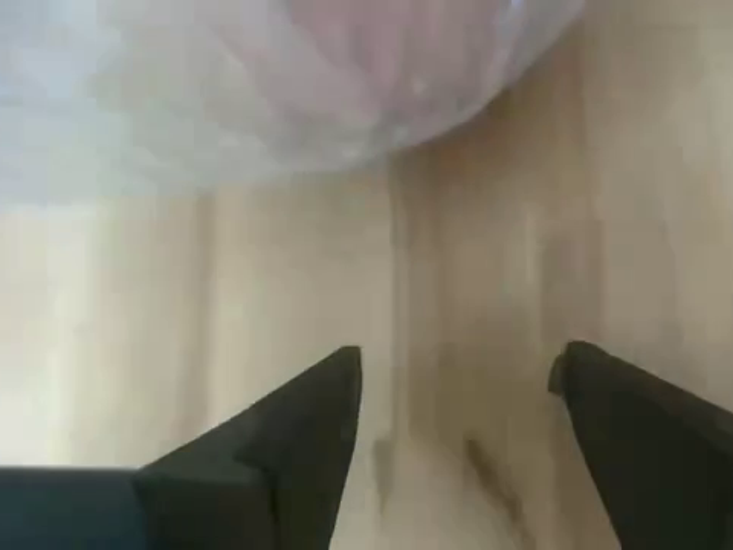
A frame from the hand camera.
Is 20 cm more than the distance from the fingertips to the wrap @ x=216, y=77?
yes
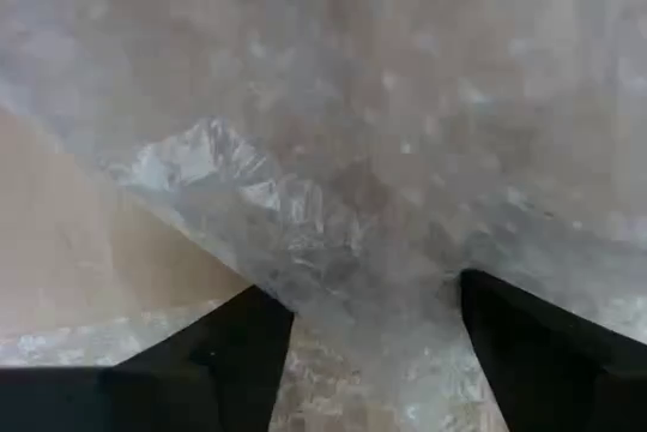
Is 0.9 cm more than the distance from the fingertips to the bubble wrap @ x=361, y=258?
no
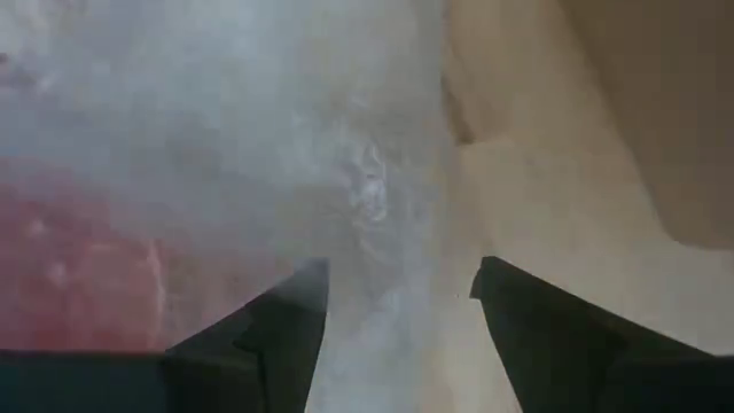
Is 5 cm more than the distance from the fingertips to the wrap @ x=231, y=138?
no
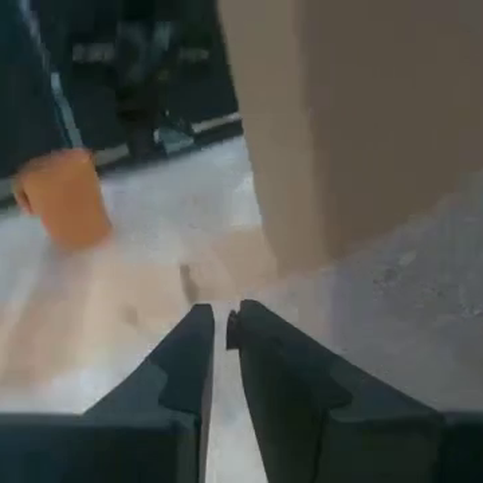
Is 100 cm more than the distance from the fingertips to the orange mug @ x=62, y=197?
yes
